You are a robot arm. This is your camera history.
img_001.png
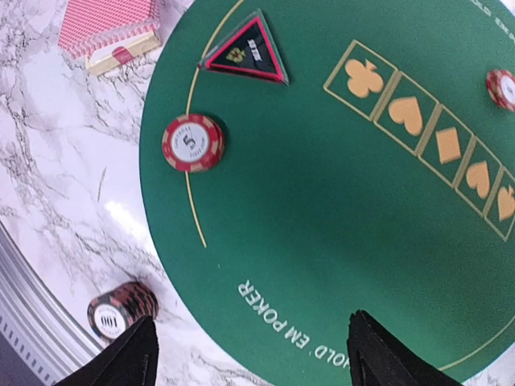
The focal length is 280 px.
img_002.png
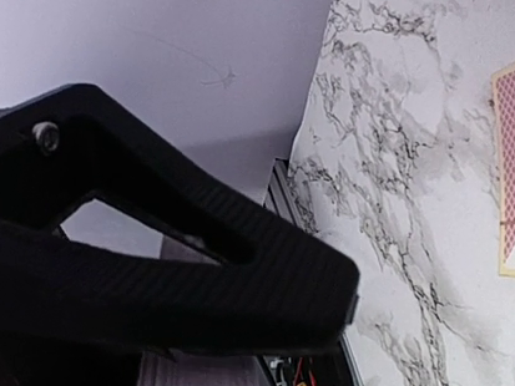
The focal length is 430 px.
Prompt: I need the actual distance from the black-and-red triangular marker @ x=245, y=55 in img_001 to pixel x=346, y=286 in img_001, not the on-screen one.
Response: Roughly 19cm in a straight line.

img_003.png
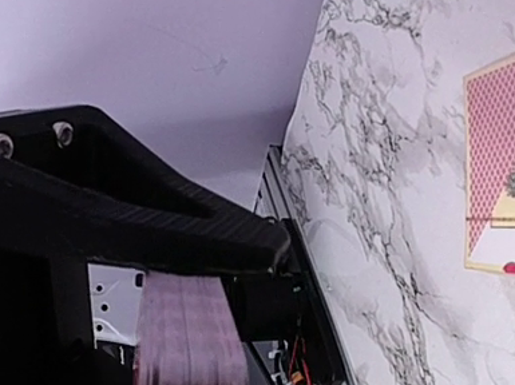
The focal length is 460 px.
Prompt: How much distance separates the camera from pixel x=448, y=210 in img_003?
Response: Depth: 24cm.

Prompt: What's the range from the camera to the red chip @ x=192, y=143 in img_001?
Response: Its depth is about 18cm.

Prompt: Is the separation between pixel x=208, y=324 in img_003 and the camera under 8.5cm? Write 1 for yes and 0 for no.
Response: 1

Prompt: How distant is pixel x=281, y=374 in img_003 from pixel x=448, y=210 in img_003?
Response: approx 31cm

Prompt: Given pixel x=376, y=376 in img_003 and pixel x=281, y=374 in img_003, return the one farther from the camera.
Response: It's pixel x=281, y=374 in img_003.

